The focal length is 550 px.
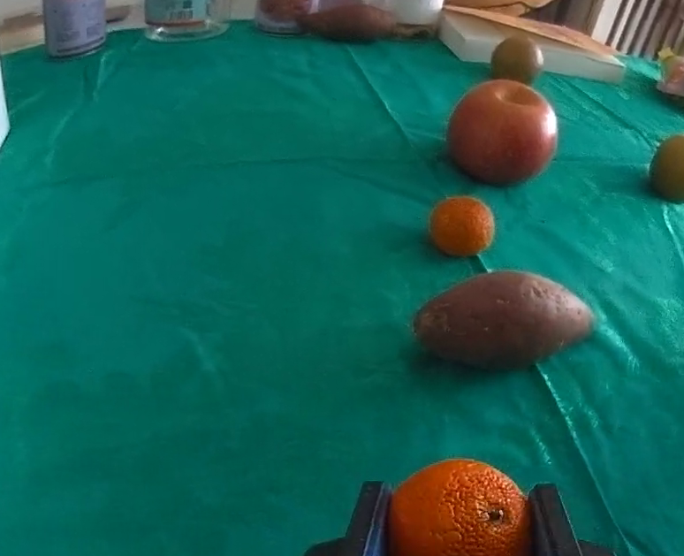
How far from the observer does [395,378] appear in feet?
0.679

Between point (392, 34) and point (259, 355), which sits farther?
point (392, 34)

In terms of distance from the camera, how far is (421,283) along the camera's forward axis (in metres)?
0.248

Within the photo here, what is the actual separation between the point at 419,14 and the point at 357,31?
0.072 meters

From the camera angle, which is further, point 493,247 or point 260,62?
point 260,62

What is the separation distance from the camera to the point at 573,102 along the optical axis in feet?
1.512

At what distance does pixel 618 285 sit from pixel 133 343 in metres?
0.240

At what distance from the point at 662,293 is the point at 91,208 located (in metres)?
0.317

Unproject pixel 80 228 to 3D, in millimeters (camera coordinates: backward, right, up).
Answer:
(-261, -137, 29)

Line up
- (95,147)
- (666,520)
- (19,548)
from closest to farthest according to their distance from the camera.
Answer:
(19,548)
(666,520)
(95,147)

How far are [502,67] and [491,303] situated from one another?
350mm

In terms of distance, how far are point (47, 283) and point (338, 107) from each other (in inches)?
9.22

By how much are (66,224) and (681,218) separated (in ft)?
1.281

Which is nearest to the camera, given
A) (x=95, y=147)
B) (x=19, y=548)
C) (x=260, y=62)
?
(x=19, y=548)

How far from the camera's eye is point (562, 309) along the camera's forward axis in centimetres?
20.1

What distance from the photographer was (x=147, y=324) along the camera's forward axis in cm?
21.7

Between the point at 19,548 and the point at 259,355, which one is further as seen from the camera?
the point at 259,355

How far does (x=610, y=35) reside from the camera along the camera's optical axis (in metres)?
2.086

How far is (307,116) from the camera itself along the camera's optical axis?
0.365 m

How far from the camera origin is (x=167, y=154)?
31.7 centimetres

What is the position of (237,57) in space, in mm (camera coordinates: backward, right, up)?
(-445, -98, 192)

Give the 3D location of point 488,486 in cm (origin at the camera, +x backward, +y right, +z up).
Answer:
(-10.2, 2.9, -4.2)

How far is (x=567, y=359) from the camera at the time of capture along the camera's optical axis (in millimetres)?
221
